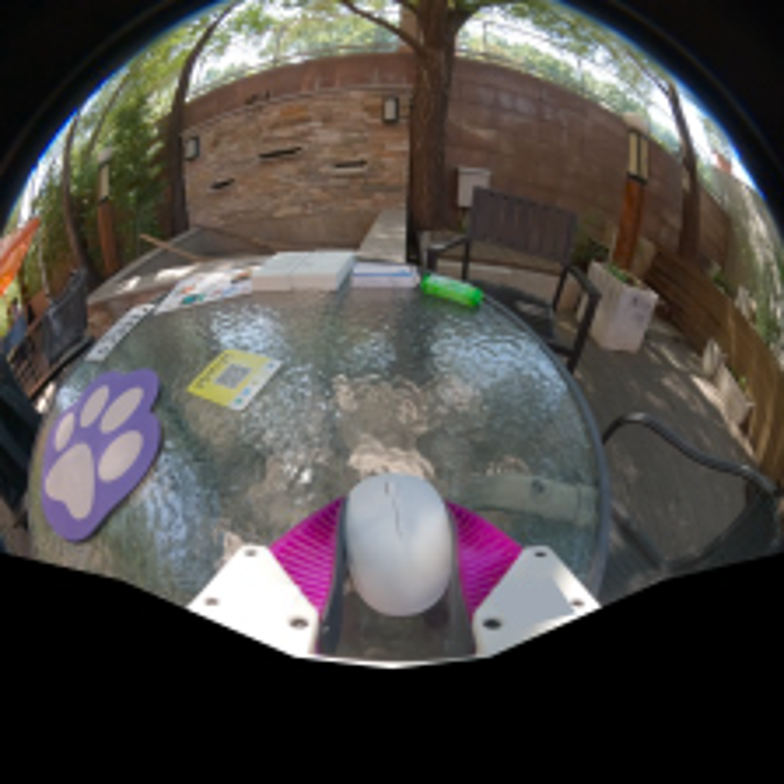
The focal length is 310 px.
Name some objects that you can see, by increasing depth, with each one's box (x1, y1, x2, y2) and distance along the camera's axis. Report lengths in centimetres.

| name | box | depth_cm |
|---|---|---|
| yellow card | [189, 350, 280, 410] | 29.6 |
| green bottle | [420, 273, 483, 308] | 43.8 |
| white book | [252, 252, 354, 290] | 45.3 |
| metal patio chair | [427, 189, 602, 371] | 109.1 |
| white planter | [588, 262, 658, 354] | 155.7 |

